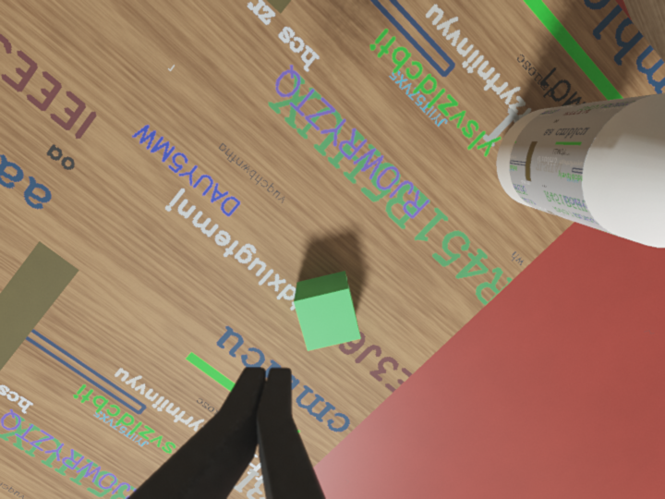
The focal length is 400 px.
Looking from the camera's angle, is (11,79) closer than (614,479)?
Yes

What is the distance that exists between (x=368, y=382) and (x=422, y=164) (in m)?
0.131

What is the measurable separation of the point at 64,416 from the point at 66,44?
20.8 centimetres

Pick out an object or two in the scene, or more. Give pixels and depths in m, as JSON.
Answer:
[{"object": "bottle", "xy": [592, 164], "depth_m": 0.137}, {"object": "cube", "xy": [326, 310], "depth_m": 0.201}]

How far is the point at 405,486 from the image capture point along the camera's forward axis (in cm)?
26.6

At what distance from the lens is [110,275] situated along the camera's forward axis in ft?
0.727

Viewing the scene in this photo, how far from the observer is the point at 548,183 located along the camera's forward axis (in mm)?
165

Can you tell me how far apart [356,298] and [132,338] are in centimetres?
13.0

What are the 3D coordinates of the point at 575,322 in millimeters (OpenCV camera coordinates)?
(143, 43, 238)

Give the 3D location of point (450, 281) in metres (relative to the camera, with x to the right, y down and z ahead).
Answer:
(0.066, 0.018, 0.228)

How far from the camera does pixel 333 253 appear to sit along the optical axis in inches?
8.74

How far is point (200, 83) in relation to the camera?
19.7 cm

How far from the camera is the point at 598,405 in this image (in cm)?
25.4

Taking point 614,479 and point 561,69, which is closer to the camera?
point 561,69

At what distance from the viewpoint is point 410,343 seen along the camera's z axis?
23.8cm

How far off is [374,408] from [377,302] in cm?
7.0

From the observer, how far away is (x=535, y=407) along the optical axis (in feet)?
0.829
